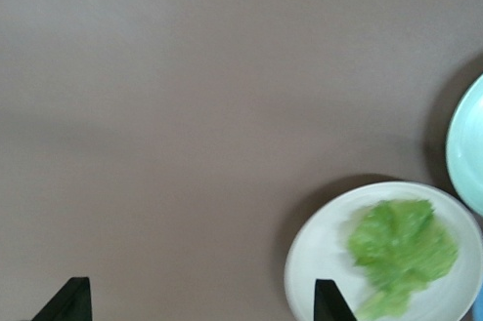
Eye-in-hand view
distance left right from fingers to the lettuce at (403, 248) (cm)? Use signs: + is right.
21.4
How much does the wrist need to advance for the fingertips to be even with the lettuce at (403, 248) (cm)?
26.6
